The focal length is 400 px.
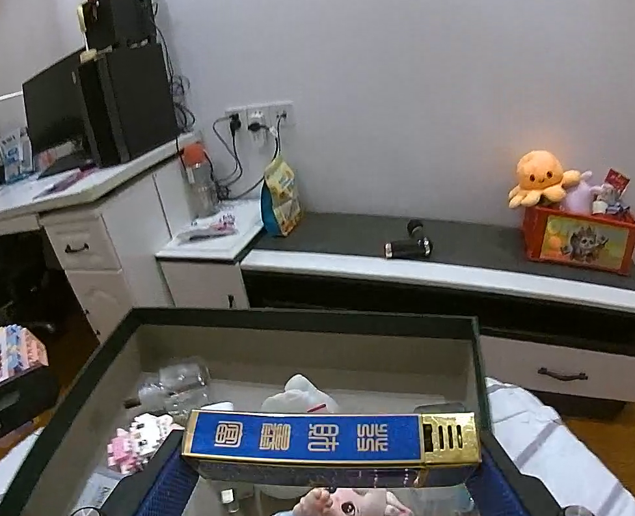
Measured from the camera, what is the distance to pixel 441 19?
3.176 feet

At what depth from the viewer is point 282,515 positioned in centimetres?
16.6

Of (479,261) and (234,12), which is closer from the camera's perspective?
(479,261)

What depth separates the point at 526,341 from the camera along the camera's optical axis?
927mm

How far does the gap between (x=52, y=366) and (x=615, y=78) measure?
7.658ft

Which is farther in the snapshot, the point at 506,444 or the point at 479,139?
the point at 479,139

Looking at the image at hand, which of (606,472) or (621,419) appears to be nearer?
(606,472)

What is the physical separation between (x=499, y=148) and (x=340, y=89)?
0.510 metres

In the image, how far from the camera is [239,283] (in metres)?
1.160

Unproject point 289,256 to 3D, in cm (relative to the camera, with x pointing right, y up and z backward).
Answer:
(-8.0, 0.4, -113.8)

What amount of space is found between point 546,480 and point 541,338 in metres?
0.834

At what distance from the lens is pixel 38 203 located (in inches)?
40.70

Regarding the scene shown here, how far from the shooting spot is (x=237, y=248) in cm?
114.7

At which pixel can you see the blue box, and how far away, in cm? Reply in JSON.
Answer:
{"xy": [330, 439], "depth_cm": 8.8}

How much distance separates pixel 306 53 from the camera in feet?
3.753

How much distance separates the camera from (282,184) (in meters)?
1.237

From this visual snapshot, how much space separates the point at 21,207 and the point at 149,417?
48.67 inches

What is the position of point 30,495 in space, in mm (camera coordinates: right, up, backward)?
(-192, -143, -177)

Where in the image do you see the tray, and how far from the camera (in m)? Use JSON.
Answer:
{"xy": [311, 322], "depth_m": 0.292}
